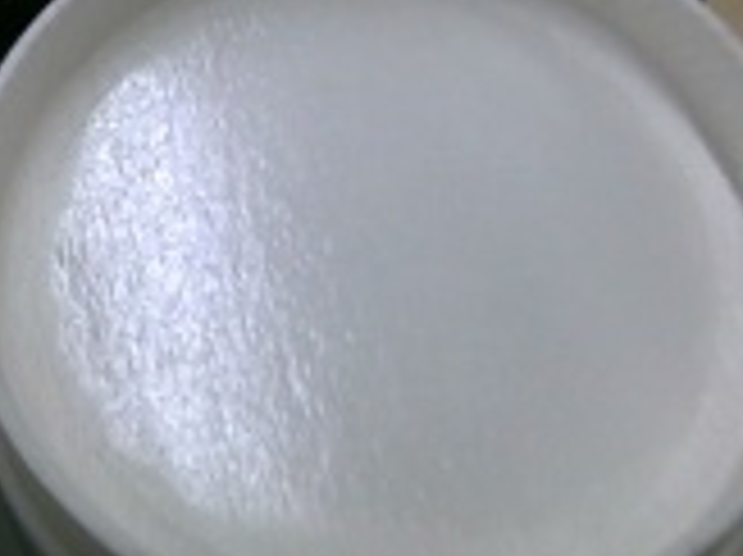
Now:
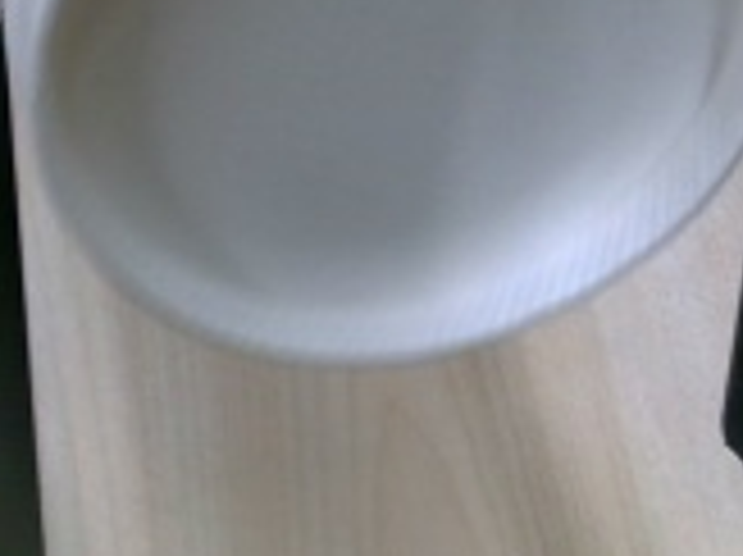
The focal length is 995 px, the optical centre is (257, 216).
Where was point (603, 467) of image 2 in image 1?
out of view
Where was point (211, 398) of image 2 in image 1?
out of view
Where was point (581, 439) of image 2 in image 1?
out of view
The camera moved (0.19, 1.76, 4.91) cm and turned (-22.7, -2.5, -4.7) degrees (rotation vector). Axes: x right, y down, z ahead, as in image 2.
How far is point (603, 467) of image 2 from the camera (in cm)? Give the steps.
Same point in image 1: out of view, so can't triangulate
Depth by eye ≈ 17.1 cm
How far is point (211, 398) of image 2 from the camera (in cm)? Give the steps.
Same point in image 1: out of view, so can't triangulate
Depth by eye ≈ 18.9 cm
